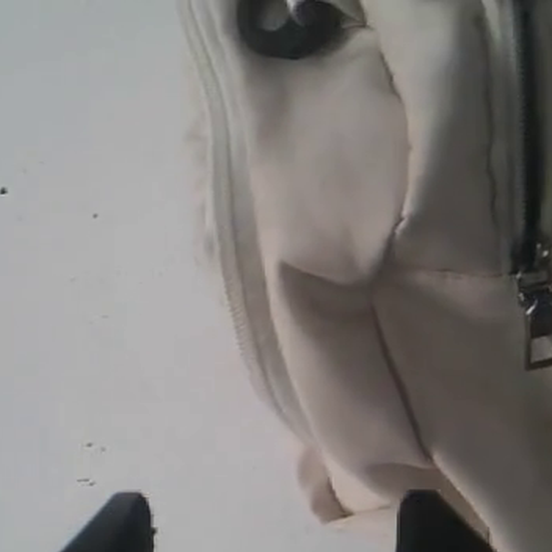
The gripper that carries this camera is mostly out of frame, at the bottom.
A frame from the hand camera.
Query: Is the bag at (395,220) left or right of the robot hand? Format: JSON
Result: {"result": "right"}
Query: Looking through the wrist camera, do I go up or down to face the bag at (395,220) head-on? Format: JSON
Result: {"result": "up"}
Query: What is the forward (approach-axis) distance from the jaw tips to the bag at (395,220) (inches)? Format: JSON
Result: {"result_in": 5.2}
